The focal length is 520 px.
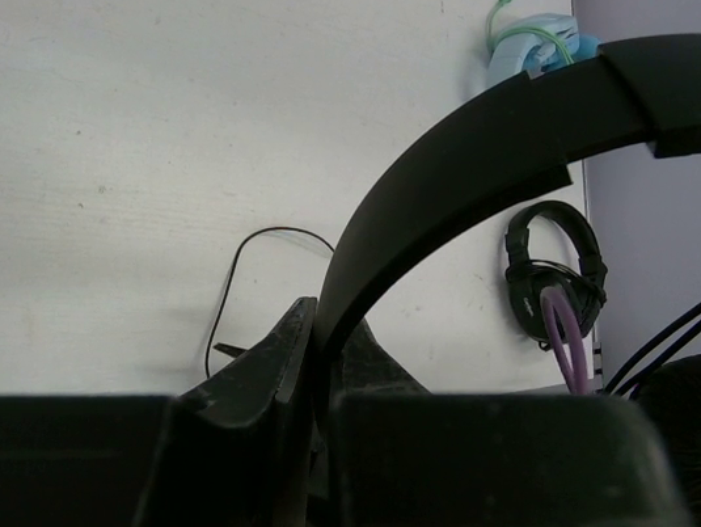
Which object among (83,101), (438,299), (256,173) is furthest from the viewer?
(438,299)

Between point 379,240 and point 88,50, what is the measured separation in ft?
1.312

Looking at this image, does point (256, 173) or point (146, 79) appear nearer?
point (146, 79)

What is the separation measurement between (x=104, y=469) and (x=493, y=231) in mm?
636

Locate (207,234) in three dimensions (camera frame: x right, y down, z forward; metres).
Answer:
(-0.121, -0.025, 0.434)

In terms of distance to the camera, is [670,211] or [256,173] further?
[670,211]

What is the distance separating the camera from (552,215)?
0.675 metres

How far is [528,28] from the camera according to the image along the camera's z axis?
58.9cm

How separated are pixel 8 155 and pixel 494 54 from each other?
509 mm

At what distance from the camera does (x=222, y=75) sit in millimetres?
449

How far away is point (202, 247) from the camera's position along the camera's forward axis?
431mm

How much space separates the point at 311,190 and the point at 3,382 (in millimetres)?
290

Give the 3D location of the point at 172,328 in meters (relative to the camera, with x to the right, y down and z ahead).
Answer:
(-0.143, 0.052, 0.413)

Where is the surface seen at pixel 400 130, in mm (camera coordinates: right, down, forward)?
(54, -146, 561)

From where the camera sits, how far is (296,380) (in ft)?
0.293

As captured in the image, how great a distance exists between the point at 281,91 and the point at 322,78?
52 mm

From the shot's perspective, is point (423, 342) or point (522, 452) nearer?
point (522, 452)

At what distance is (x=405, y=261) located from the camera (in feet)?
0.266

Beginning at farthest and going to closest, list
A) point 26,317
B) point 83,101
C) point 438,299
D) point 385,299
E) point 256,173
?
point 438,299 > point 385,299 > point 256,173 > point 83,101 > point 26,317

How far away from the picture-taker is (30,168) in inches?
14.31

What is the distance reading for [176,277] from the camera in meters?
0.417

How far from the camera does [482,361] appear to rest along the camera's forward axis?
61.1 centimetres

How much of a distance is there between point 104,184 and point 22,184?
0.054 meters
